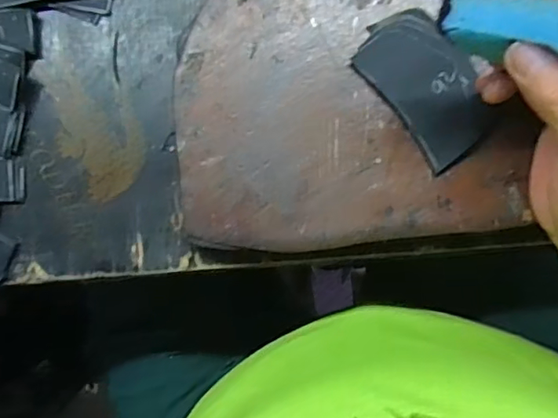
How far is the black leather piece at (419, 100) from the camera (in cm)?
30.5
